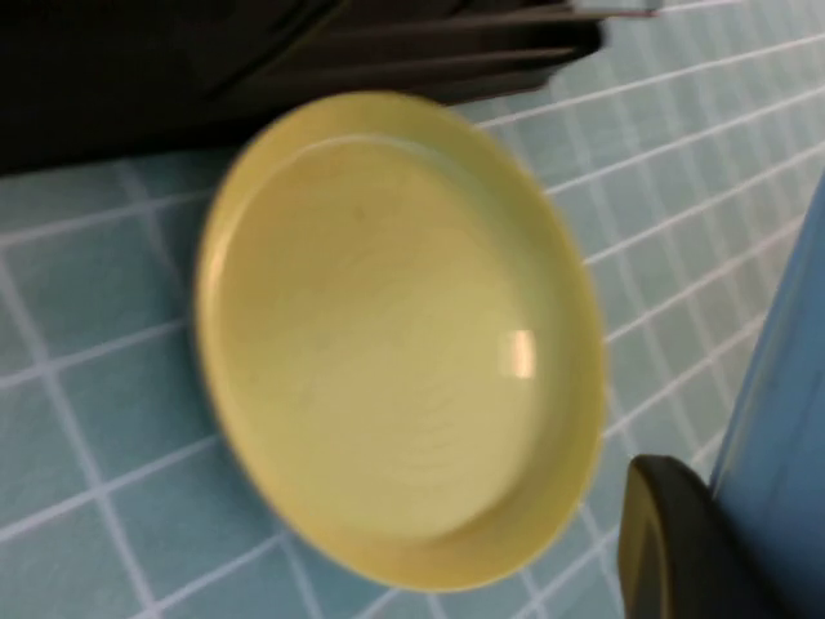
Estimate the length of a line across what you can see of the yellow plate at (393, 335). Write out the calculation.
Real size ≈ 20.1 cm
Edges: (283, 118), (519, 566)
Size in the image = √((519 − 283)² + (566 − 118)²) = 506 px
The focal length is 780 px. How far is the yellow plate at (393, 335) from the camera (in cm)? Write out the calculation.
Distance = focal length × real size ÷ size in the image = 780 × 20.1 ÷ 506 = 31.0 cm
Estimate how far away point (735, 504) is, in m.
0.10
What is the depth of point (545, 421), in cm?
36.8
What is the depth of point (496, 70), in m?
0.37
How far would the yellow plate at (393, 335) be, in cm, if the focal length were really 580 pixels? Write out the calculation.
Distance = focal length × real size ÷ size in the image = 580 × 20.1 ÷ 506 = 23.0 cm
